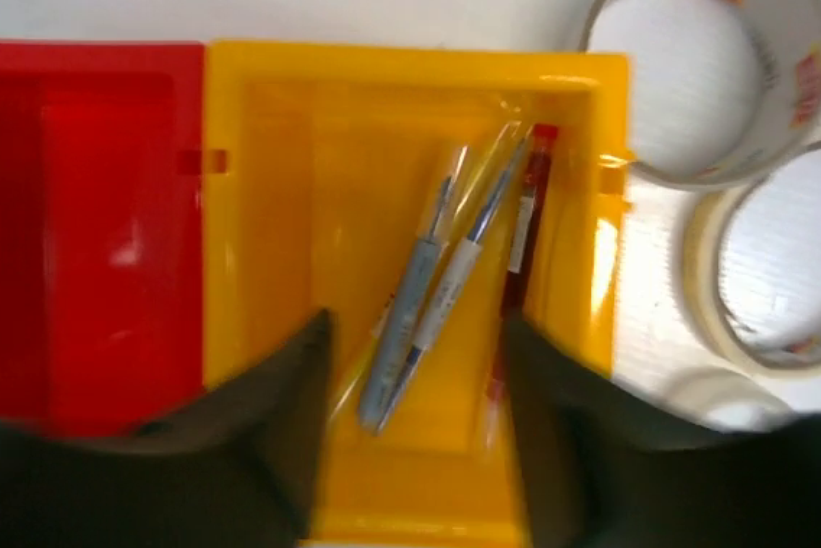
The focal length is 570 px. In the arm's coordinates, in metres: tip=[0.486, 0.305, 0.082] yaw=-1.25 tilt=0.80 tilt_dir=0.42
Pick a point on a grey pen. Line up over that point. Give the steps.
Grey pen: at (461, 265)
Going straight down, the gripper lands at: (438, 281)
Error right in the picture: about 0.010 m
Error up in the picture: about 0.007 m
Picture right, in the arm's axes = (cos(yaw), sin(yaw)) = (cos(-1.25), sin(-1.25)) = (0.315, -0.949)
Picture up, in the arm's axes = (-sin(yaw), cos(yaw)) = (0.949, 0.315)
Move = error right * picture right + error up * picture up = 0.010 * (0.315, -0.949) + 0.007 * (0.949, 0.315) = (0.010, -0.007) m
Goal = tip + move = (0.486, 0.305) + (0.010, -0.007) = (0.496, 0.298) m
Distance to move = sqrt(0.010^2 + (-0.007)^2) = 0.012 m
Already lined up (within 0.02 m)? 0.012 < 0.02, so yes
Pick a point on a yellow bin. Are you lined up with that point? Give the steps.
Yellow bin: at (323, 133)
Going straight down, the gripper lands at: (438, 281)
Error right in the picture: about -0.047 m
Error up in the picture: about 0.060 m
Picture right, in the arm's axes = (cos(yaw), sin(yaw)) = (cos(-1.25), sin(-1.25)) = (0.315, -0.949)
Picture up, in the arm's axes = (-sin(yaw), cos(yaw)) = (0.949, 0.315)
Move = error right * picture right + error up * picture up = -0.047 * (0.315, -0.949) + 0.060 * (0.949, 0.315) = (0.042, 0.064) m
Goal = tip + move = (0.486, 0.305) + (0.042, 0.064) = (0.528, 0.369) m
Distance to move = sqrt(0.042^2 + 0.064^2) = 0.077 m
Lined up (within 0.02 m)? 0.077 >= 0.02, so no
